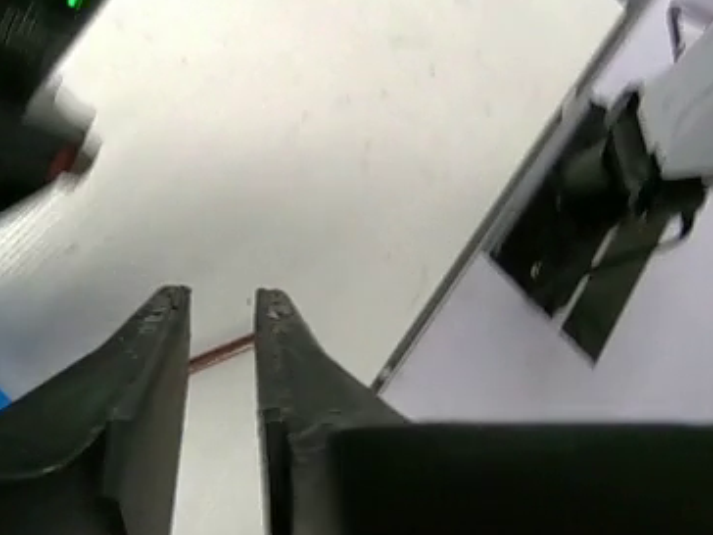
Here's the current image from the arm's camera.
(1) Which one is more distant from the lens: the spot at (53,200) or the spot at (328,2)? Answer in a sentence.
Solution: Checking the spot at (53,200) against the spot at (328,2), the farther from the camera turns out to be the spot at (328,2).
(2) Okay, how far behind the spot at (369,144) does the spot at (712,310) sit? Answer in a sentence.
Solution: Along the optical axis, the spot at (712,310) is offset behind the spot at (369,144) by 11.1 centimetres.
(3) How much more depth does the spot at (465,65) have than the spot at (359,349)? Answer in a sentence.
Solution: The distance from the camera to the spot at (465,65) minus the distance to the spot at (359,349) comes out to 11.3 centimetres.
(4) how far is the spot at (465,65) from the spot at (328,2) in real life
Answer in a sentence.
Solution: The estimated distance from the spot at (465,65) to the spot at (328,2) is 12.8 centimetres.
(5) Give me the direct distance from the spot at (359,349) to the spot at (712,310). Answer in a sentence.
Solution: distance from the spot at (359,349) to the spot at (712,310) is roughly 33.7 centimetres
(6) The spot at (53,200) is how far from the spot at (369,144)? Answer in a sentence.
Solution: As the crow flies, the spot at (369,144) to the spot at (53,200) is 23.9 centimetres.
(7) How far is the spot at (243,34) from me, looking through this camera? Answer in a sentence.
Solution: The range from the camera to the spot at (243,34) is 56.3 centimetres.
